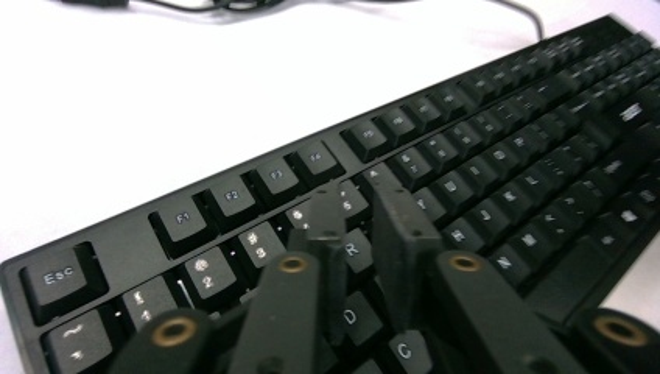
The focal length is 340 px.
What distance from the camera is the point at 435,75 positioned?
8.95 inches

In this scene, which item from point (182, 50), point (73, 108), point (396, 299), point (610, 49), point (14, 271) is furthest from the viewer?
point (610, 49)

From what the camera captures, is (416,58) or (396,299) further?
(416,58)

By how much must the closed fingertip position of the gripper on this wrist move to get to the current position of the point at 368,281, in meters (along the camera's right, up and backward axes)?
(0.003, -0.024, 0.002)

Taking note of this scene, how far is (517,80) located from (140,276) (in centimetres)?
22.0

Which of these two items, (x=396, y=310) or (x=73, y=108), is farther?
(x=73, y=108)

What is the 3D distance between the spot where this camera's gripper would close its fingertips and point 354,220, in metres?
0.02

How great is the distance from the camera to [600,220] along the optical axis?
0.16 m

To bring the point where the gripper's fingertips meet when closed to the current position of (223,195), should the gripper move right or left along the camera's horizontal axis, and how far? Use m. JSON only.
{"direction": "left", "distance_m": 0.049}

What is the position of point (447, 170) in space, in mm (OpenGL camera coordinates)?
(56, 8, -160)

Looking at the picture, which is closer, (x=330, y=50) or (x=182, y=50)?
(x=182, y=50)

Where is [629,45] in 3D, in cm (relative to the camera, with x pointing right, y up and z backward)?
(23.0, 10.9, -25.8)

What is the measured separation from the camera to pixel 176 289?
0.11 m

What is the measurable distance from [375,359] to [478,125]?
0.412 feet

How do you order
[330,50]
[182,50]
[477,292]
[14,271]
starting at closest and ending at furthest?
[477,292], [14,271], [182,50], [330,50]

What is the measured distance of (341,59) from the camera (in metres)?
0.22

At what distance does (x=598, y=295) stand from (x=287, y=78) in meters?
0.18

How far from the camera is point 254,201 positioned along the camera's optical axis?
125mm

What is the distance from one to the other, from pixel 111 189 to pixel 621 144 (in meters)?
0.27

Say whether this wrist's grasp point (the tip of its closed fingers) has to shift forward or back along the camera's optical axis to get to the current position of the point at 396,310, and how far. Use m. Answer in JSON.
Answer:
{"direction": "back", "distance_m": 0.032}

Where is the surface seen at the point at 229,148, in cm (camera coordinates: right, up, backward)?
(-4.9, 1.9, -16.4)

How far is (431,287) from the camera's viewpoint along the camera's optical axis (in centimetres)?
7.1

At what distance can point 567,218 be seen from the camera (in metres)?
0.15

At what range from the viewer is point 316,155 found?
0.14 metres

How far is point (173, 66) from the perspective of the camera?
0.18m

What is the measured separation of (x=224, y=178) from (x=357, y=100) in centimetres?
10.1

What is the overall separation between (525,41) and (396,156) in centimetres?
20.8
